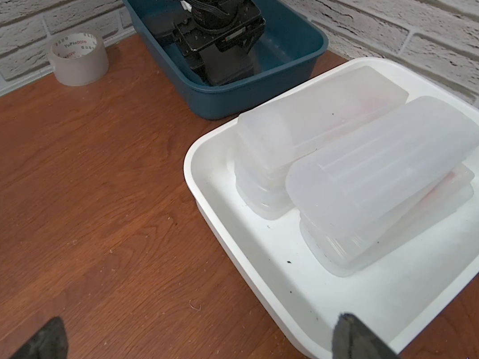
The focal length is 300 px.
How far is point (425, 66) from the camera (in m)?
0.492
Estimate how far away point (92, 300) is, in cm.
30.8
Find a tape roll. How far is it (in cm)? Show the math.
Location: (76, 72)
Edges: (52, 65), (105, 50)
Span in pixels = sqrt((105 - 52)**2 + (65 - 50)**2) = 55 px
Actual span ~ 8.9 cm
Distance = focal length * actual span / span in pixels = 300 * 8.9 / 55 = 48.5 cm
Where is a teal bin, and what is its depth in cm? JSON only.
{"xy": [291, 44], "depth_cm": 53.4}
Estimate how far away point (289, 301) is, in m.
0.299
